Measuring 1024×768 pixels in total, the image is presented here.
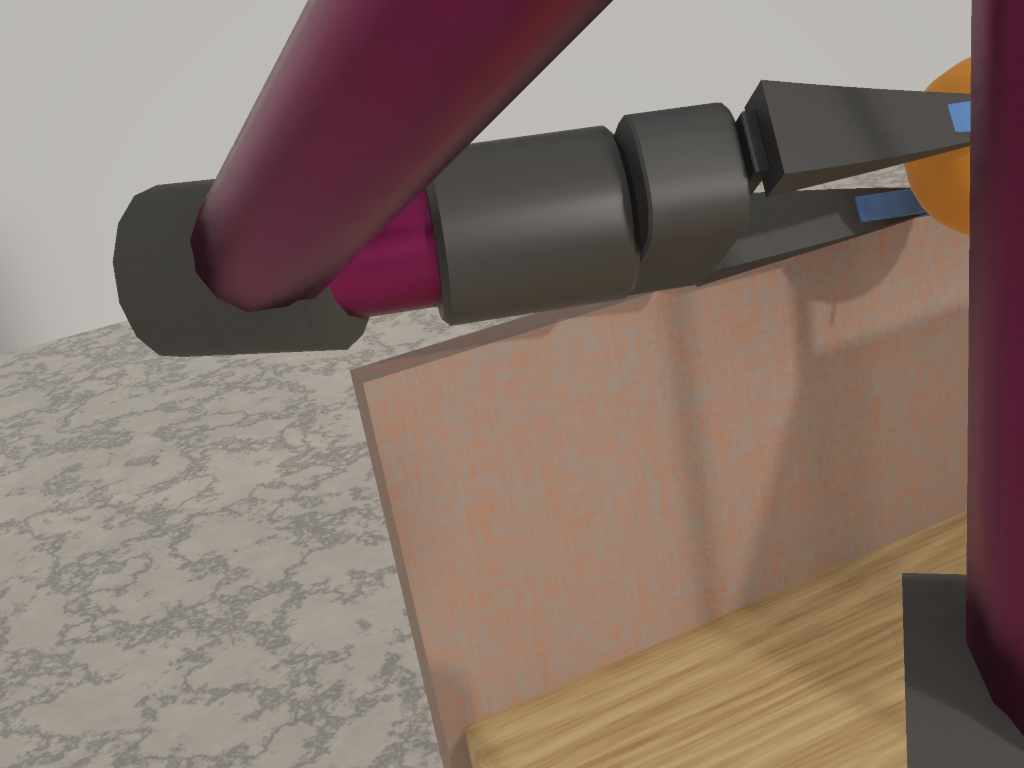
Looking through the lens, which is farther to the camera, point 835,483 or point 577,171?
point 835,483

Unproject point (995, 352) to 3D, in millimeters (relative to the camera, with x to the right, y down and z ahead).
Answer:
(68, -4, 158)

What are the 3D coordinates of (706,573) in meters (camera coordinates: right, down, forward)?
(0.102, 0.099, 0.584)

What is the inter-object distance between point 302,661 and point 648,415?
165.4 cm

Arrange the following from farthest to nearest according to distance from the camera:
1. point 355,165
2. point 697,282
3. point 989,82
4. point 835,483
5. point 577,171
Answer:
point 835,483 → point 697,282 → point 577,171 → point 355,165 → point 989,82

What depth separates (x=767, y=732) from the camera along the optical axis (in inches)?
20.13

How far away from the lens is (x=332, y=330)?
416 millimetres

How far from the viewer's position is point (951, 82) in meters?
0.45

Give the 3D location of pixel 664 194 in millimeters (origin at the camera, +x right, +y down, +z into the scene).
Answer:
(55, -68, 402)

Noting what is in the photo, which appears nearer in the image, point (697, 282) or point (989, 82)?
point (989, 82)

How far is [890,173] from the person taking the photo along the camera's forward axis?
176.65 inches

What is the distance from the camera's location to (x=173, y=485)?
285.4 cm

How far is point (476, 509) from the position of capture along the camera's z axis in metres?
0.52

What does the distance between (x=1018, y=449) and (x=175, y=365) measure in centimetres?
376.4

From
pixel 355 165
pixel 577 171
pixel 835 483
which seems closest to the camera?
pixel 355 165

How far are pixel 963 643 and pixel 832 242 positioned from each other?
1.072ft

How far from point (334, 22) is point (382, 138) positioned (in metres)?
0.03

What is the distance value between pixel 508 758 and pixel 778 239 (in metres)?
0.27

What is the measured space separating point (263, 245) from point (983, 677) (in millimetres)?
236

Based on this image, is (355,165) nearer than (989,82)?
No

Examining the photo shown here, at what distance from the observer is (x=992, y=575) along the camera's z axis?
18.1cm

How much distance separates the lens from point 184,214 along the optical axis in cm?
40.8

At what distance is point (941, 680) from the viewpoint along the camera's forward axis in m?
0.20
